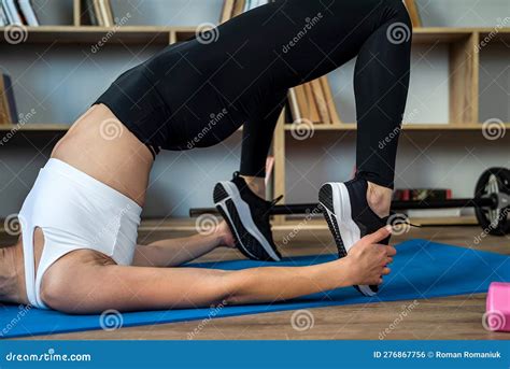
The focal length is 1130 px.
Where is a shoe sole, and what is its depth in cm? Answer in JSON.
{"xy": [341, 222], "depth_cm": 237.4}
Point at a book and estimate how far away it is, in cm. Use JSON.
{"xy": [329, 100], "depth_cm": 434.0}
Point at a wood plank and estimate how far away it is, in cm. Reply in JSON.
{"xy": [464, 81], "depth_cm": 446.4}
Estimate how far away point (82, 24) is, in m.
4.402
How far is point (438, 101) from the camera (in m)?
4.665
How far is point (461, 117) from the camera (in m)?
4.482
